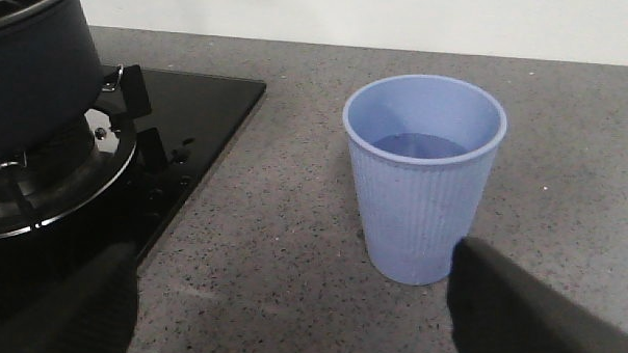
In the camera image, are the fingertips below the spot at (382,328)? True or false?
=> False
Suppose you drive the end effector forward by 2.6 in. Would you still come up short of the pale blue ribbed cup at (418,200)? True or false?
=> True
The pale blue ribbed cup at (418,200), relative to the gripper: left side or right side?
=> Right
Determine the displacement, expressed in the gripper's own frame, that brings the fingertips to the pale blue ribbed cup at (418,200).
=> Right 2.4 in, down 1.9 in, forward 5.0 in
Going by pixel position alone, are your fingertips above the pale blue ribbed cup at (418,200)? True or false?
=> False
